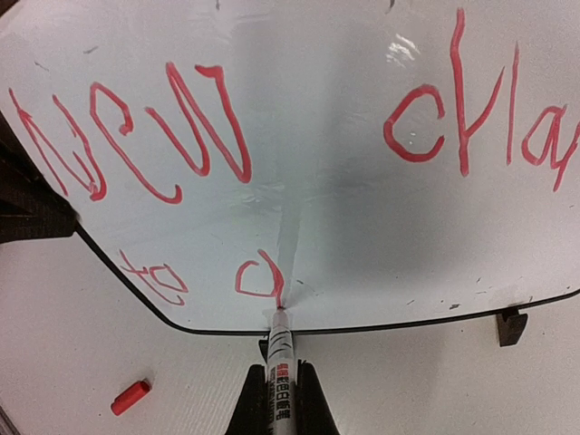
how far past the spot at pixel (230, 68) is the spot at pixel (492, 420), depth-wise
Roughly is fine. My estimate is 3 inches.
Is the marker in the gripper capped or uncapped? It is uncapped, with its tip against the board.
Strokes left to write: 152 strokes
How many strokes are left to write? 152 strokes.
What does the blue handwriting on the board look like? The handwriting is red, not blue.
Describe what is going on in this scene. A gripper is holding a marker against a whiteboard and writing on it in red. Several handwritten letters already cover the board, and a small red object lies on the pale surface beyond its edge.
